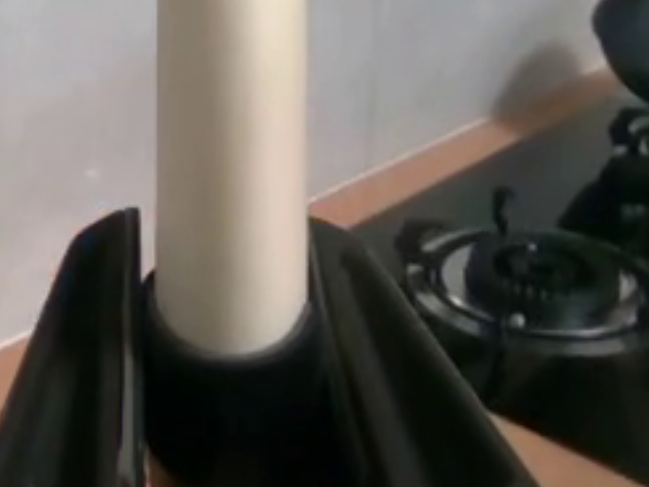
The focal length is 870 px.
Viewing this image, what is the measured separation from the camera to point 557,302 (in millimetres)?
665

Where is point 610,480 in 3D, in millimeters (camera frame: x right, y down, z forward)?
(171, 146, 561)

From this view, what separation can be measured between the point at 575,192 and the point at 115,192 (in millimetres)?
450

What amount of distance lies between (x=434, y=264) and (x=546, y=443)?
0.18 meters

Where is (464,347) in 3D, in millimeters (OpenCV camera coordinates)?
(96, 75, 645)

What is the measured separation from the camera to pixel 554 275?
70.0 cm

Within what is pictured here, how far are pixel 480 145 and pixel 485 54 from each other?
0.342 ft

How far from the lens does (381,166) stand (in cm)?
94.3

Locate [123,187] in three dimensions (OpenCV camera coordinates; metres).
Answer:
(-0.173, -0.049, 0.722)

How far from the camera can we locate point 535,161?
37.79 inches

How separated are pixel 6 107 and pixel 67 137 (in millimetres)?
64

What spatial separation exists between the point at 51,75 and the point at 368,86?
1.150 feet

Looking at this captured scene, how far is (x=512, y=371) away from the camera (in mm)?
639

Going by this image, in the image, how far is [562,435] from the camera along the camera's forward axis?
58.4cm

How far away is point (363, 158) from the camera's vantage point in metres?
0.91

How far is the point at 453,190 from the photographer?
902mm

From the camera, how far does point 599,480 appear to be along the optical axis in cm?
56.1
